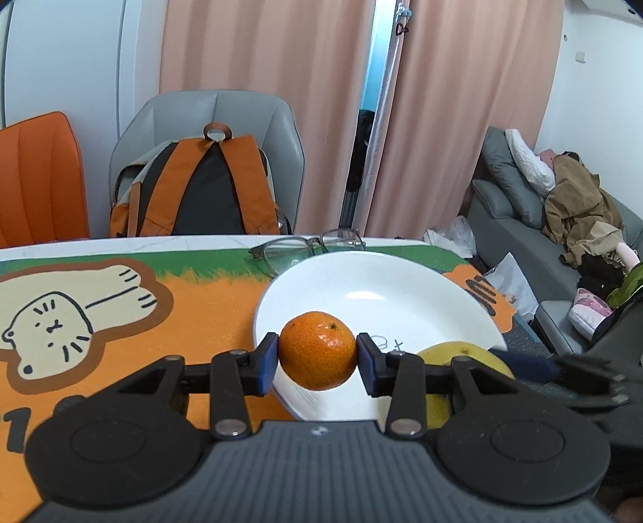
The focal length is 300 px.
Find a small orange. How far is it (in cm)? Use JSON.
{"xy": [318, 349], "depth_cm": 12.7}
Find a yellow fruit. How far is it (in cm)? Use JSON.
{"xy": [438, 355], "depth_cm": 17.0}
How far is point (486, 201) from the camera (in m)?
1.634
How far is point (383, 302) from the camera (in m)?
0.279
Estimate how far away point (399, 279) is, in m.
0.286
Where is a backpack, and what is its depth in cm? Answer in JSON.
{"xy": [191, 186], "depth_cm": 53.2}
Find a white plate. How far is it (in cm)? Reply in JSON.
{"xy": [407, 305], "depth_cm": 27.8}
